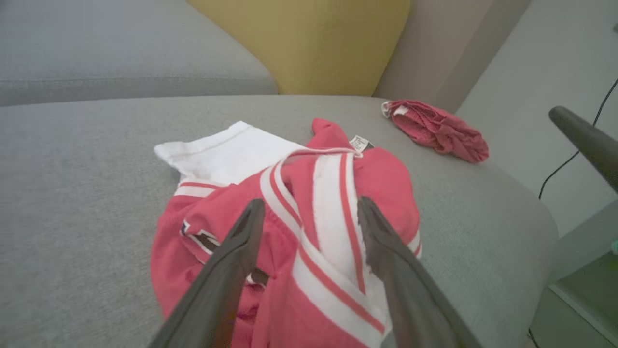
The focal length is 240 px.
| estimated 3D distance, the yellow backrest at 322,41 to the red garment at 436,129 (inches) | 13.8 |
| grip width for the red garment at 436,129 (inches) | 2.6 |
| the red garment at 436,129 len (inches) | 8.5 |
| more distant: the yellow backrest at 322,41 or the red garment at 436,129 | yellow backrest |
